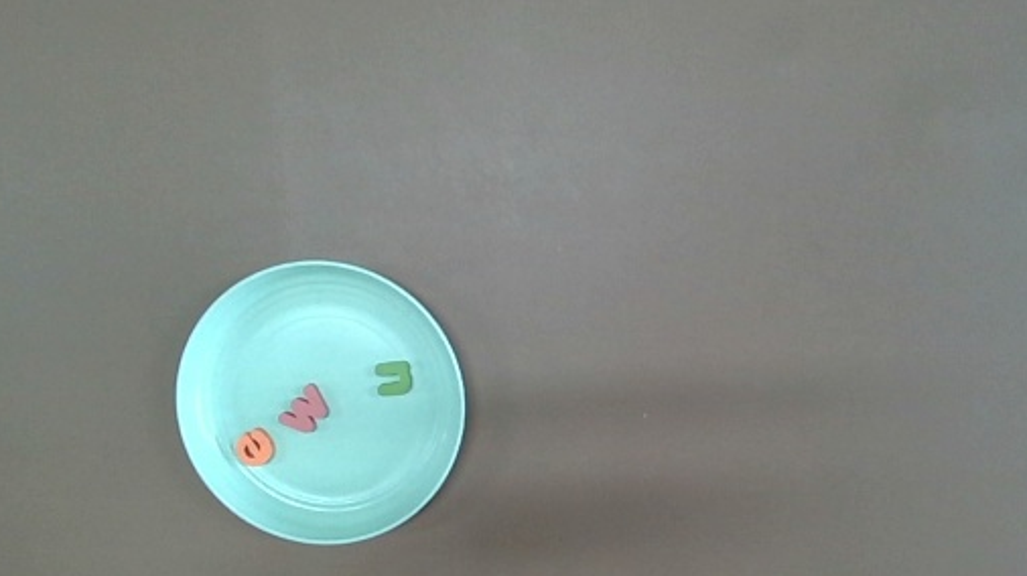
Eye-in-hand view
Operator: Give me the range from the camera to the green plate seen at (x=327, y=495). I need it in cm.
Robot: 56.7 cm.
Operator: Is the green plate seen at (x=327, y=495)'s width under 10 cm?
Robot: No.
